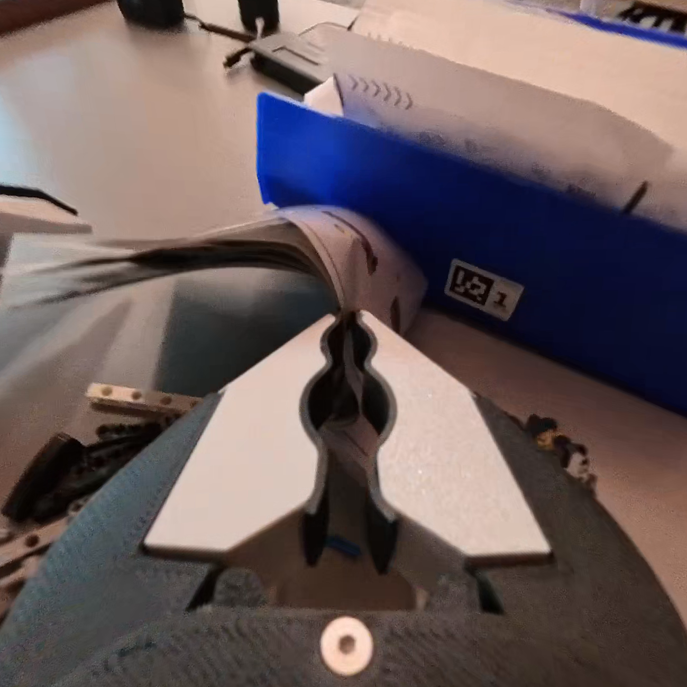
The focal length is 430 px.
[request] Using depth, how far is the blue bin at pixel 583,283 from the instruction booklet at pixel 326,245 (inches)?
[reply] Around 4.9 inches
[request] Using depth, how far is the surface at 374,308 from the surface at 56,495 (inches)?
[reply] Around 6.5 inches
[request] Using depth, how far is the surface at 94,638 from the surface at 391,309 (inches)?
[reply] Around 7.1 inches
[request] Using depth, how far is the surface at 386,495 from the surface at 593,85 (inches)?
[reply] Around 6.3 inches
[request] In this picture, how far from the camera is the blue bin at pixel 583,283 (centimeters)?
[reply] Around 19.5 centimeters
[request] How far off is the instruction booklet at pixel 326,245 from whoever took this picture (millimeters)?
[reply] Around 155 millimeters
